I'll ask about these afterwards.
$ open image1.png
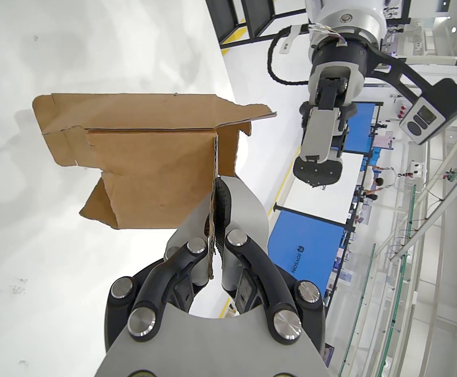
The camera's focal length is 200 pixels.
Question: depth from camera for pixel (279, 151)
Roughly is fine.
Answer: It's roughly 9 ft from the lens.

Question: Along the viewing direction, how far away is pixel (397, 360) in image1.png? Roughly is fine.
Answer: Roughly 10 ft.

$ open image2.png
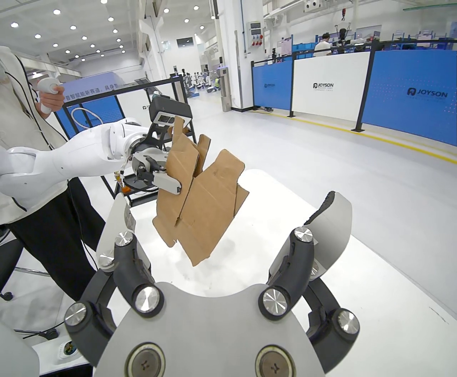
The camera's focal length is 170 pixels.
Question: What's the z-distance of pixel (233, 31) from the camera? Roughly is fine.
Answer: It's about 11 ft away.

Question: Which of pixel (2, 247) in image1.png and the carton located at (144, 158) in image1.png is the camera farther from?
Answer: Pixel (2, 247) in image1.png is further away.

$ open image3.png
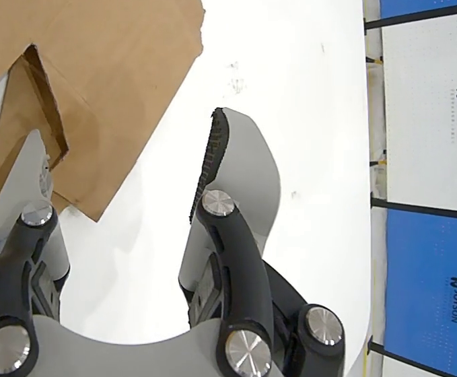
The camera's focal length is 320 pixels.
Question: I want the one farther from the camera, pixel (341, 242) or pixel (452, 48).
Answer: Pixel (452, 48) is further away.

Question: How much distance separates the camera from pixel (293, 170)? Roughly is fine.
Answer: Its depth is about 1 ft.

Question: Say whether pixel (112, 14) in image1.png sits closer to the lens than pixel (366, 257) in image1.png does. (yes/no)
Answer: yes

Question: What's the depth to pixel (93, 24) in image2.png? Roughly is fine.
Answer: 13 ft from the camera.

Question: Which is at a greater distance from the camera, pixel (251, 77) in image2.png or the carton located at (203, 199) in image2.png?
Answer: It would be pixel (251, 77) in image2.png.

